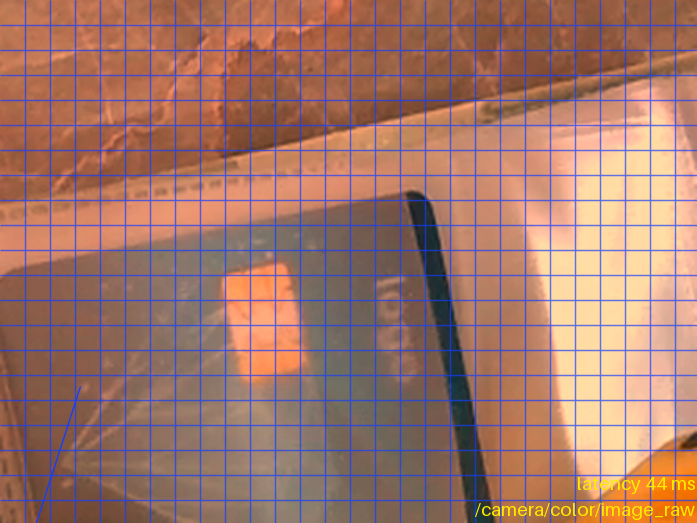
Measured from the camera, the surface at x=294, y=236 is 10.7 cm away.
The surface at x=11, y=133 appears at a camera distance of 10.3 cm.
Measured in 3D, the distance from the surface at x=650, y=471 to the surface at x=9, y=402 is 8.5 cm.
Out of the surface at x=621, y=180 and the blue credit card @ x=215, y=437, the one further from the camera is the surface at x=621, y=180.
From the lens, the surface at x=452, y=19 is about 15.0 cm away.
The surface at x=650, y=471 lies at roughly 13.6 cm from the camera.
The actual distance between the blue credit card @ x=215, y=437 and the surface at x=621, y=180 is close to 7.9 cm.
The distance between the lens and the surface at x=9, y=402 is 8.5 cm.
